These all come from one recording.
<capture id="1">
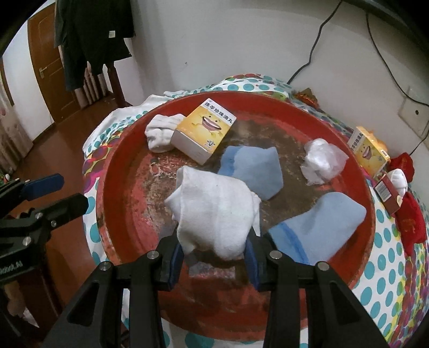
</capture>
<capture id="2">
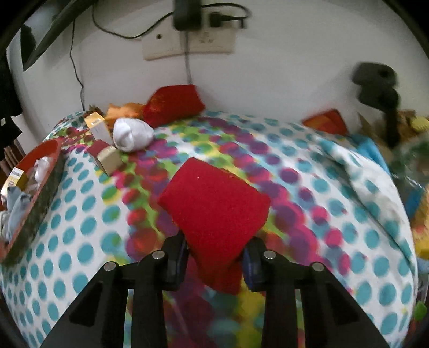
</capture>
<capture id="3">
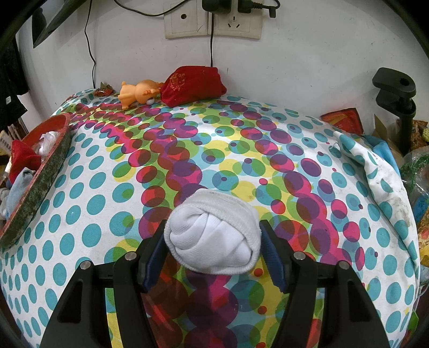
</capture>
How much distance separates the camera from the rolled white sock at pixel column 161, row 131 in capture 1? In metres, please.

0.193

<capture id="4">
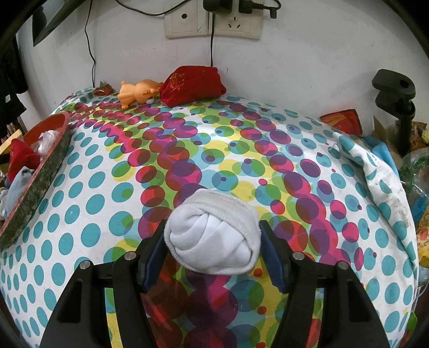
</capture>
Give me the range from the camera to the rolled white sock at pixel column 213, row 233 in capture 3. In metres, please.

0.082

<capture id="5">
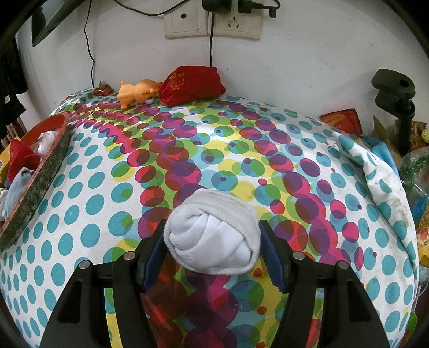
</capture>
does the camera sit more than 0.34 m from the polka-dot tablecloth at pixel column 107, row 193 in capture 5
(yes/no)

no

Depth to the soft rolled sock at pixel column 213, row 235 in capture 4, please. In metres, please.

0.083

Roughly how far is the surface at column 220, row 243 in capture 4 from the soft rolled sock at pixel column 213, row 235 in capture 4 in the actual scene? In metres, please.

0.006

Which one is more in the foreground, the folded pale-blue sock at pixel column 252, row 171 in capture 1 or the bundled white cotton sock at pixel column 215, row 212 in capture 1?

bundled white cotton sock

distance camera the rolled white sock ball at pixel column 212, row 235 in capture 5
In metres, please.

0.083

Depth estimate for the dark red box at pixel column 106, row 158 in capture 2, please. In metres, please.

0.175

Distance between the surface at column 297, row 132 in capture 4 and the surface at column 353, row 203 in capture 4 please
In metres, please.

0.124

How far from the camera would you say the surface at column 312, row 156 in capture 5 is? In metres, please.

0.178

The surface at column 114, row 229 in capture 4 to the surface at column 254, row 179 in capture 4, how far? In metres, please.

0.136

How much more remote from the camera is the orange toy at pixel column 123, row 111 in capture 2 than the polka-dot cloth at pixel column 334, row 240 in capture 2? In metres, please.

0.126

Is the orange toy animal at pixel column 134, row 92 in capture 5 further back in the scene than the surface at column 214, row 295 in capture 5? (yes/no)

yes

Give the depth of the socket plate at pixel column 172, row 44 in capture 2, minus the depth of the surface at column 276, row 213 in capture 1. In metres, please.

0.037

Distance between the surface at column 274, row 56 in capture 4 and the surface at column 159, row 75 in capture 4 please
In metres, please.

0.224

